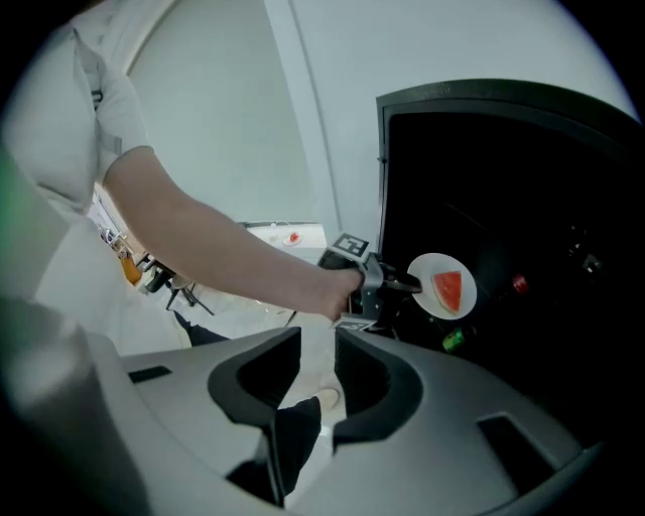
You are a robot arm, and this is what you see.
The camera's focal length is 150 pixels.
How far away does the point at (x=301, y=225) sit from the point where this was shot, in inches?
42.0 in
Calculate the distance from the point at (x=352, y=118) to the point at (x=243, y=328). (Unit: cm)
143.3 cm
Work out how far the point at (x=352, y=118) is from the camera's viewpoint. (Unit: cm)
42.0 cm
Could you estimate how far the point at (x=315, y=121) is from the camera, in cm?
44.7 cm
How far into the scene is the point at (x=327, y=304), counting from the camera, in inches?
7.8 in
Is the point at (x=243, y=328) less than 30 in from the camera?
No
